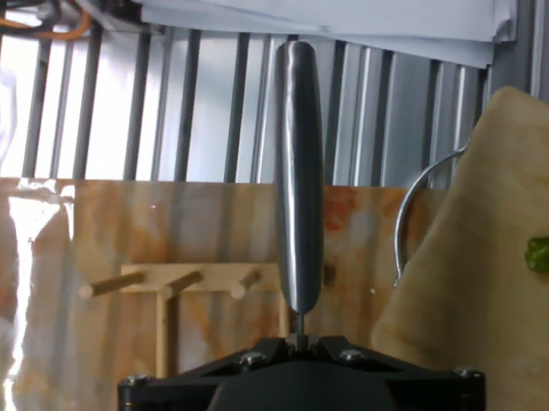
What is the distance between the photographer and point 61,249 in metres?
0.43

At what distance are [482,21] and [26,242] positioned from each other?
406 mm

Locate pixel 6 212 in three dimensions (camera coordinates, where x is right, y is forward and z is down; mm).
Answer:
(-214, 433, 6)

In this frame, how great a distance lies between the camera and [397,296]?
39.7 centimetres

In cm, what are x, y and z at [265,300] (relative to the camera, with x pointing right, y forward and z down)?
(-0.7, 41.6, 7.7)

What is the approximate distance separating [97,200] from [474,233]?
301 millimetres

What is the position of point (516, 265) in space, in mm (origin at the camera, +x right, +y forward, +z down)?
(188, 390, 47)

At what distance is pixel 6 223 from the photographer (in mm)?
432

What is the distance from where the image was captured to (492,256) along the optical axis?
392 mm

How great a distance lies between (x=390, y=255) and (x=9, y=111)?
0.33 meters

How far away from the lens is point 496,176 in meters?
0.39

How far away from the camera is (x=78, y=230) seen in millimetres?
429

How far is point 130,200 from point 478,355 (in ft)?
0.98

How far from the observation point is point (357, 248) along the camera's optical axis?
415 millimetres

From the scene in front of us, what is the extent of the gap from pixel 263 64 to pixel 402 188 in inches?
6.05

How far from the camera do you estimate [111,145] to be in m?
0.43

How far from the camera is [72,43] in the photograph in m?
0.44

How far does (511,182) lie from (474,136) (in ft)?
0.15
